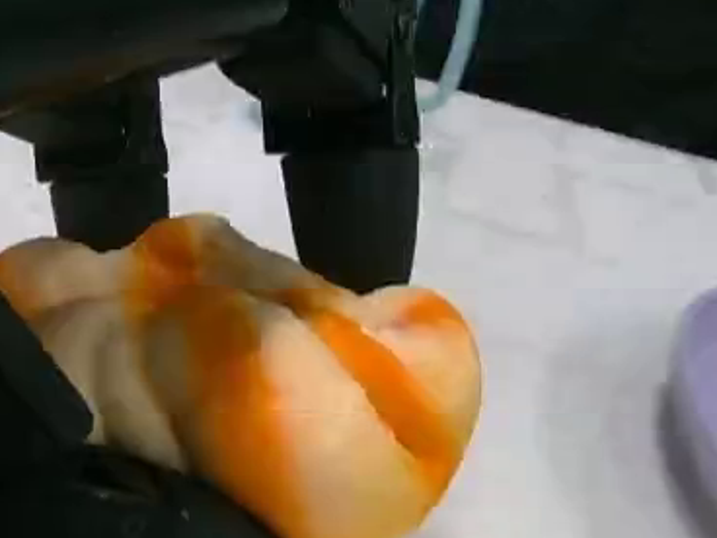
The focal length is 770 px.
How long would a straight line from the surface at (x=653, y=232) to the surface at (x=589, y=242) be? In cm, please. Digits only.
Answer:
4.7
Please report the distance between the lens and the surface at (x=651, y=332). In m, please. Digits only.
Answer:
0.306
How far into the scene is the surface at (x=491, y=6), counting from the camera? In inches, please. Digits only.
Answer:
26.9
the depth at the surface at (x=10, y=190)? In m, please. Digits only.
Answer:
0.291
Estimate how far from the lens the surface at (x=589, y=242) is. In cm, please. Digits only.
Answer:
36.4
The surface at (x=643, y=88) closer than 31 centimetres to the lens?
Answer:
no
